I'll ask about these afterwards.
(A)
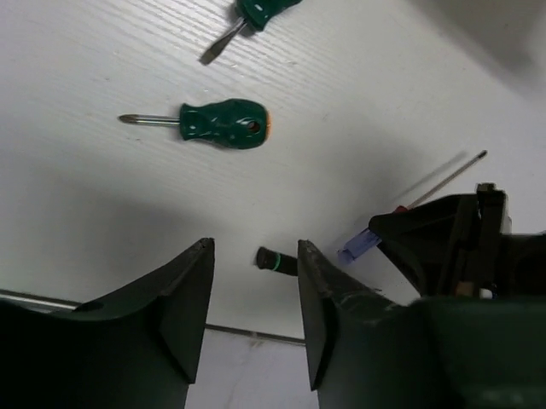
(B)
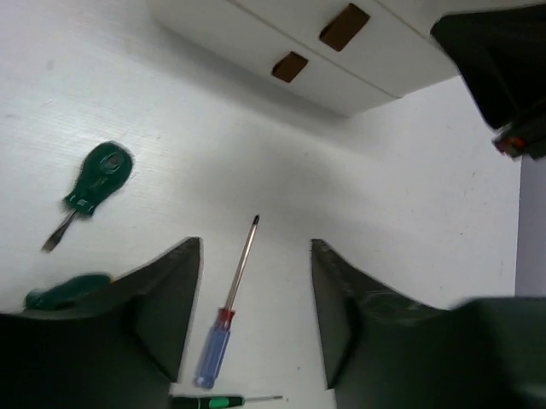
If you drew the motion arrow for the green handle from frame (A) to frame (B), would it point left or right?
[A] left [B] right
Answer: [A] left
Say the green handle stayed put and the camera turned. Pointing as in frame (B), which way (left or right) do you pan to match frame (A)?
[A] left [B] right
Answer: [A] left
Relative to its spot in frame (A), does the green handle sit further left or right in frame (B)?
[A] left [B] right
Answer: [A] left
